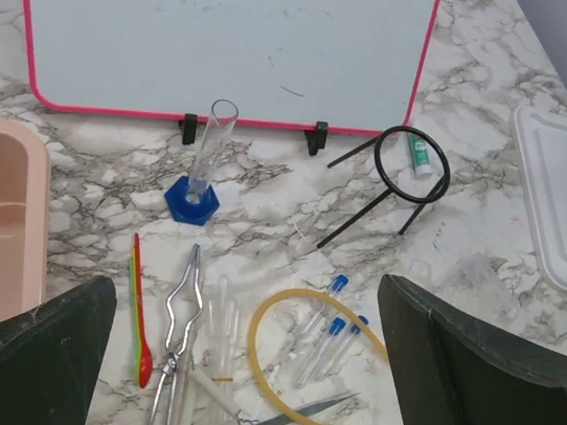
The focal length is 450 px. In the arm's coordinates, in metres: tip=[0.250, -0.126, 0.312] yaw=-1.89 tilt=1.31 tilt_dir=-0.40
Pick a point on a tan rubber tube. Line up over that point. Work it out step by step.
Tan rubber tube: at (293, 293)
Going straight down, the gripper lands at: (163, 378)
Offset right in the image ≈ 0.124 m
Offset up in the image ≈ 0.087 m
Image right, in the arm's axes = (cos(yaw), sin(yaw)) = (cos(-1.89), sin(-1.89)) = (-0.314, -0.949)
Image up, in the arm's axes = (-sin(yaw), cos(yaw)) = (0.949, -0.314)
Move = offset right · image right + offset up · image up = 0.124 · (-0.314, -0.949) + 0.087 · (0.949, -0.314) = (0.044, -0.145) m
Target = tip + move = (0.250, -0.126) + (0.044, -0.145) = (0.294, -0.271) m
Distance to move = √(0.044² + (-0.145)²) = 0.152 m
Lined up to begin with (within 0.02 m)? 0.152 ≥ 0.02, so no
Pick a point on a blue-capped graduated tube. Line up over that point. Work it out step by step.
Blue-capped graduated tube: at (339, 322)
Going straight down, the gripper lands at: (163, 378)
Offset right in the image ≈ 0.173 m
Offset up in the image ≈ 0.059 m
Image right, in the arm's axes = (cos(yaw), sin(yaw)) = (cos(-1.89), sin(-1.89)) = (-0.314, -0.949)
Image up, in the arm's axes = (-sin(yaw), cos(yaw)) = (0.949, -0.314)
Move = offset right · image right + offset up · image up = 0.173 · (-0.314, -0.949) + 0.059 · (0.949, -0.314) = (0.002, -0.183) m
Target = tip + move = (0.250, -0.126) + (0.002, -0.183) = (0.252, -0.309) m
Distance to move = √(0.002² + (-0.183)²) = 0.183 m
Lined up to begin with (within 0.02 m)? 0.183 ≥ 0.02, so no
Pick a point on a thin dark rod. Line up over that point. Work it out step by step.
Thin dark rod: at (379, 199)
Going straight down, the gripper lands at: (163, 378)
Offset right in the image ≈ 0.238 m
Offset up in the image ≈ 0.213 m
Image right, in the arm's axes = (cos(yaw), sin(yaw)) = (cos(-1.89), sin(-1.89)) = (-0.314, -0.949)
Image up, in the arm's axes = (-sin(yaw), cos(yaw)) = (0.949, -0.314)
Move = offset right · image right + offset up · image up = 0.238 · (-0.314, -0.949) + 0.213 · (0.949, -0.314) = (0.127, -0.293) m
Target = tip + move = (0.250, -0.126) + (0.127, -0.293) = (0.377, -0.419) m
Distance to move = √(0.127² + (-0.293)²) = 0.319 m
Lined up to begin with (within 0.02 m)? 0.319 ≥ 0.02, so no
